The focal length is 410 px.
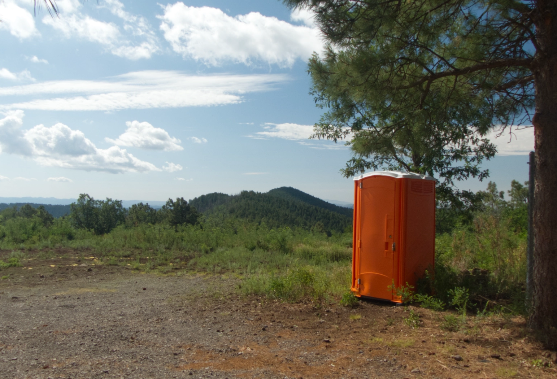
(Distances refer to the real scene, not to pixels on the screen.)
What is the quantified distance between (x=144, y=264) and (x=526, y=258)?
893 cm

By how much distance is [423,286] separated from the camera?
6.28 meters

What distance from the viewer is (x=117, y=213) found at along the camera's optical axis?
68.0ft

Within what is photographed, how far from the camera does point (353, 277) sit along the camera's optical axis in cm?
664

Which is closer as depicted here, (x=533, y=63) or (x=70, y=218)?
(x=533, y=63)

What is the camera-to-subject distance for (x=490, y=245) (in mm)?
8634

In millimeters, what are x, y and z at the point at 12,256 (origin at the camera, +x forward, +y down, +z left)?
(10906, 1845, 7278)

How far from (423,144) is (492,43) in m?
1.62

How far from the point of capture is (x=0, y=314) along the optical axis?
5.59m

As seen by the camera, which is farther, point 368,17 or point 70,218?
point 70,218

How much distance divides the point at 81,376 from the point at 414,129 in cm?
527

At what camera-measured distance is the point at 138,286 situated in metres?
8.04

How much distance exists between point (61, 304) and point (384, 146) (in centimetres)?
573

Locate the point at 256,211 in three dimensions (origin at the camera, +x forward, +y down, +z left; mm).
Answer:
(50956, 2821, 2782)

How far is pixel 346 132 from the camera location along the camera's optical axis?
41.6ft

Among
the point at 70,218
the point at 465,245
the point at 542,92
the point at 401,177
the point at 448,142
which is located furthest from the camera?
the point at 70,218

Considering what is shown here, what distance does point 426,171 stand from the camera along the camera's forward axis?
38.5ft

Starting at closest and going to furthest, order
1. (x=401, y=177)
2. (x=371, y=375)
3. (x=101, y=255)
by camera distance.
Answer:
(x=371, y=375) → (x=401, y=177) → (x=101, y=255)

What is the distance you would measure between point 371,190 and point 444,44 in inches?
96.8

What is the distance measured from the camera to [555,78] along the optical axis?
4.62 meters

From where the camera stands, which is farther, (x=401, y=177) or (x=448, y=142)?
(x=448, y=142)

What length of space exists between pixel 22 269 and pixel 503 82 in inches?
415

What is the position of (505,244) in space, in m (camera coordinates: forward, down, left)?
(7.81, 1.06, -4.32)
